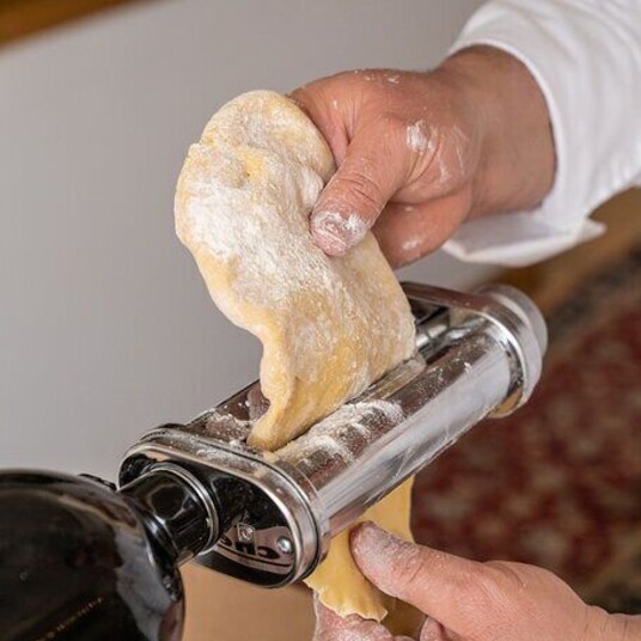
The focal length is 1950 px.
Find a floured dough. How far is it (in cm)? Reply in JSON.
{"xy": [294, 292], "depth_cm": 84.5}
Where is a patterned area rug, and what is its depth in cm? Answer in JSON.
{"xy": [590, 432], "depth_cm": 221.8}
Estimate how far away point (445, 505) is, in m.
2.070
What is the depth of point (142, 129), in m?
1.742
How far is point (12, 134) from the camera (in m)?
1.611
